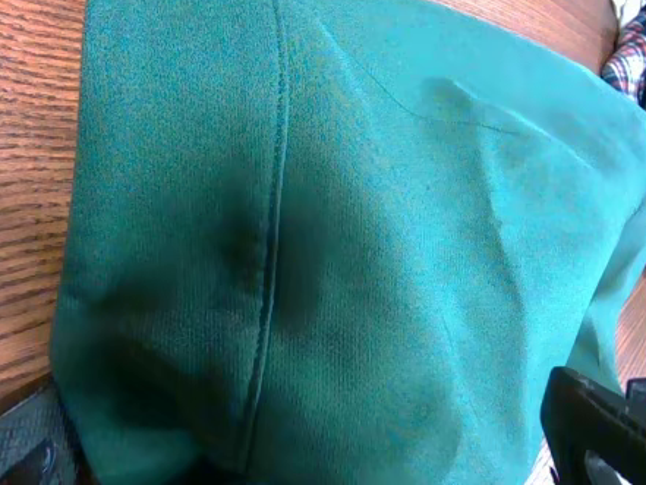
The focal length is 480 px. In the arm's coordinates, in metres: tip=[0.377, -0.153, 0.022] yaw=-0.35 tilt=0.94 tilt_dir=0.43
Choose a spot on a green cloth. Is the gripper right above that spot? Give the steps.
Green cloth: at (255, 255)
Going straight down, the gripper lands at: (307, 389)
Offset right in the picture ~ -0.008 m
Offset up in the picture ~ 0.027 m
Picture right, in the arm's axes = (cos(yaw), sin(yaw)) = (cos(-0.35), sin(-0.35)) = (0.939, -0.343)
Picture up, in the arm's axes = (-sin(yaw), cos(yaw)) = (0.343, 0.939)
Move = offset right * picture right + offset up * picture up = -0.008 * (0.939, -0.343) + 0.027 * (0.343, 0.939) = (0.002, 0.028) m
Target = tip + move = (0.377, -0.153) + (0.002, 0.028) = (0.379, -0.125) m
Distance to move = sqrt(0.002**2 + 0.028**2) = 0.028 m
Lined up (within 0.02 m)? 0.028 >= 0.02, so no
